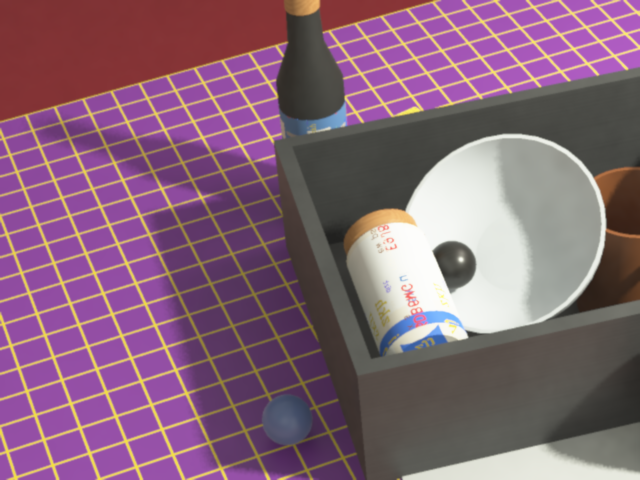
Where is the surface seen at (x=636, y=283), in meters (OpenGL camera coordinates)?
(0.255, -0.035, -1.321)

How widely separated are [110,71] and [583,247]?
1708 mm

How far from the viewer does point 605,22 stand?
172.9 centimetres

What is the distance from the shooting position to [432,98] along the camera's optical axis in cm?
164.8

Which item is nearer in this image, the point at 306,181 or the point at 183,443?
the point at 183,443

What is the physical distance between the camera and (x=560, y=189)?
4.364ft

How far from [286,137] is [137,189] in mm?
184

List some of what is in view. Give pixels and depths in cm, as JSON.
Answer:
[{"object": "bowl", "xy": [514, 227], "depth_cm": 134.7}, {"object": "ball", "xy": [287, 419], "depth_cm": 127.5}]

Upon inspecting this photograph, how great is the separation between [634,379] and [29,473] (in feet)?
1.575

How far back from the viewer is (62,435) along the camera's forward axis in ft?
4.360

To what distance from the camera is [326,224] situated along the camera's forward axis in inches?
57.71

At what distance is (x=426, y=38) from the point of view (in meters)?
1.732

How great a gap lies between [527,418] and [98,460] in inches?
13.44

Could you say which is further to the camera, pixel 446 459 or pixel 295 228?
pixel 295 228

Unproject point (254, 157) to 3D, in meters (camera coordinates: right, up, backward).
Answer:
(-0.064, 0.080, -1.596)

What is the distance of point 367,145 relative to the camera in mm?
1421

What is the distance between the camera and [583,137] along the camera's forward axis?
1.471m

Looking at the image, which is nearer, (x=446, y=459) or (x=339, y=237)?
(x=446, y=459)
